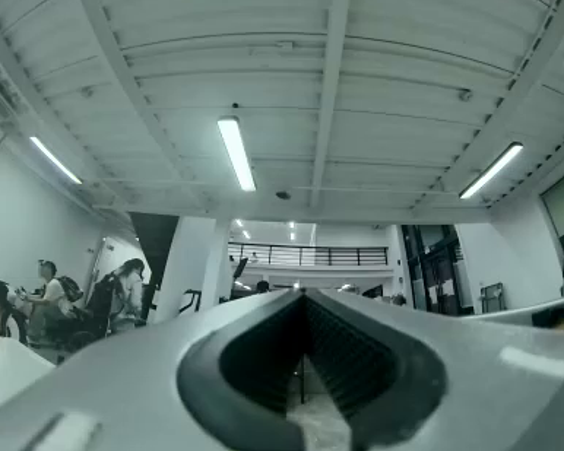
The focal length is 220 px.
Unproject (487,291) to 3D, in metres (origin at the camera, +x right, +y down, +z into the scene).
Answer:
(4.112, 1.577, 3.499)

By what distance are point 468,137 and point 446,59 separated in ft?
3.854

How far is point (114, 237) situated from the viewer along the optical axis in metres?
4.812

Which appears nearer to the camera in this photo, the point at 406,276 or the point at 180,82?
the point at 180,82

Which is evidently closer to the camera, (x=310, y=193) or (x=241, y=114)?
(x=241, y=114)

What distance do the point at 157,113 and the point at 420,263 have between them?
749.9 cm

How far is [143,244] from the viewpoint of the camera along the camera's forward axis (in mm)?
4563

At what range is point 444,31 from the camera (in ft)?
3.104

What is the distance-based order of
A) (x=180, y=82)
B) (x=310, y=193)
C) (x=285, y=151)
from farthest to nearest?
(x=310, y=193) → (x=285, y=151) → (x=180, y=82)

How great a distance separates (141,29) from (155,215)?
366.0cm

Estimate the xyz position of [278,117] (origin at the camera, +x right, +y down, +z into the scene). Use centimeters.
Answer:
(-4.7, -104.6, 196.6)

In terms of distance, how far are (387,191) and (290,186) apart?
56.77 inches

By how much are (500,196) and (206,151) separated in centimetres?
506.9

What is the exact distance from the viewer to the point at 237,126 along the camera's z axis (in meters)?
1.734

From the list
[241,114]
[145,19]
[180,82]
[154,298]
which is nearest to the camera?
[145,19]

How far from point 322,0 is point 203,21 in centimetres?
86.4

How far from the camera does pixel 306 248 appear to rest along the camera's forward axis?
707.7 centimetres

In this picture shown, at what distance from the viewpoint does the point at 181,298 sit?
3.746 metres

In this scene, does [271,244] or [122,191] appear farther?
[271,244]

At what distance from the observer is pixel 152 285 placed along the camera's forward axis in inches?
177.32

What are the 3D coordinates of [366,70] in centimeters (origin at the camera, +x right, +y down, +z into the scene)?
(66.6, -121.3, 138.8)

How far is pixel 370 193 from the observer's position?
3187 millimetres

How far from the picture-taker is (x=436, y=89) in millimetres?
1426
